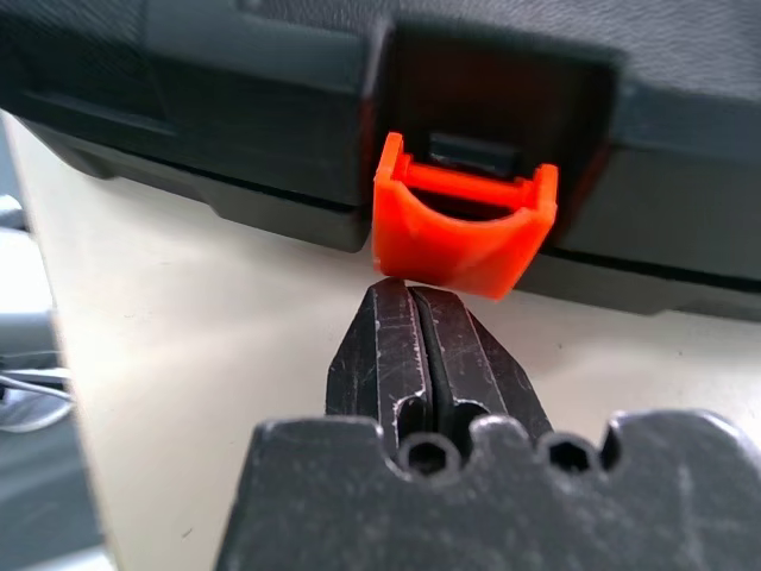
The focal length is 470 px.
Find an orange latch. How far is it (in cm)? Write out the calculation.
Location: (465, 226)
Opposite edges: (374, 201), (545, 236)
Apparent span = √((545 - 374)² + (236 - 201)²) = 175 px
True span ≈ 2.7 cm
Depth = focal length · true span / apparent span = 470 · 2.7 / 175 = 7.3 cm
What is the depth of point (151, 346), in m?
0.118
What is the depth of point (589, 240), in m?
0.083
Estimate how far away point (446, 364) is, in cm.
6.8
